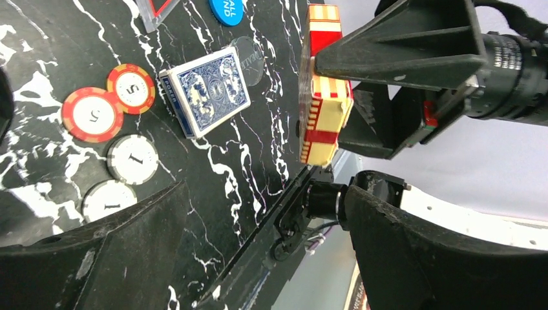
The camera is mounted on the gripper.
distance camera pixel x=364, y=31
No need to be exact.
Answer: 15 centimeters
Is pixel x=295, y=225 further away from the camera than pixel x=244, y=150?
Answer: Yes
In this picture, how far from the camera is pixel x=419, y=111? No need to be exact.
Answer: 19 centimeters
Give me the range from the camera to pixel x=283, y=137. No need to be exact.
Answer: 42 centimeters
Which one is more distant from the lens: pixel x=163, y=279 or pixel x=73, y=247?
Answer: Pixel x=163, y=279
Distance from pixel x=163, y=279 to pixel x=244, y=150? No need to be exact.
Answer: 24 centimeters
